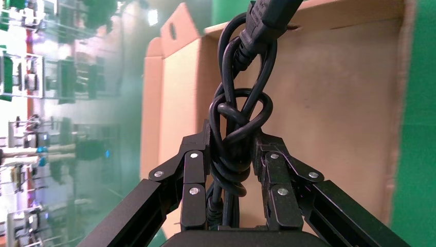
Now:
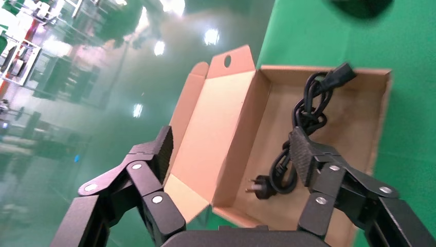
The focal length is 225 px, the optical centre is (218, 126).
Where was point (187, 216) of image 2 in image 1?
hidden
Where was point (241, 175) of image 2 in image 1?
hidden
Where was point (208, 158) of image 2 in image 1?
hidden
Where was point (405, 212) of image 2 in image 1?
on the gripper
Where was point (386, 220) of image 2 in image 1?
on the gripper
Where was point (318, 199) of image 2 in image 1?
on the gripper
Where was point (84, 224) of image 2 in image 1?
on the gripper
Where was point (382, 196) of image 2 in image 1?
on the gripper
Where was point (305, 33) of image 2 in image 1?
out of view
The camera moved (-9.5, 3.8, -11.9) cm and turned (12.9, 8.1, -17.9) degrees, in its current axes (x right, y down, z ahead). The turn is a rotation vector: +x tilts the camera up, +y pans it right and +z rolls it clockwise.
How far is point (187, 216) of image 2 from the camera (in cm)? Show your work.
Same point in image 1: hidden, so can't triangulate
Depth by eye ≈ 35.8 cm
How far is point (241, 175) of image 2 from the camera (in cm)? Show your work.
Same point in image 1: hidden, so can't triangulate
Depth by eye ≈ 38.4 cm
